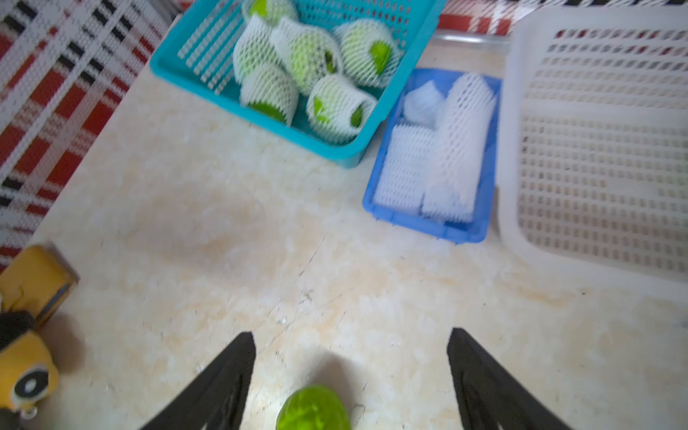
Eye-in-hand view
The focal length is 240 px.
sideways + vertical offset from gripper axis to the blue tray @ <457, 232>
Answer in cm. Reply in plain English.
Move the gripper 11.5 cm right and 4.4 cm down.

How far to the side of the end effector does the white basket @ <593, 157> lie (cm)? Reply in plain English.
Something like 31.2 cm right.

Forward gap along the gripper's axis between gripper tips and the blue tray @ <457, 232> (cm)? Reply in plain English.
15.7 cm.

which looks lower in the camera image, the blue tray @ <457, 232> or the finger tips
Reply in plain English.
The finger tips are lower in the camera image.

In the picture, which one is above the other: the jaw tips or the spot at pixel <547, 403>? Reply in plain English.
The jaw tips appear above the spot at pixel <547, 403> in the picture.

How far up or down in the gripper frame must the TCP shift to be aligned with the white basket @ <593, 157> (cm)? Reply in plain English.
About 0.9 cm up.

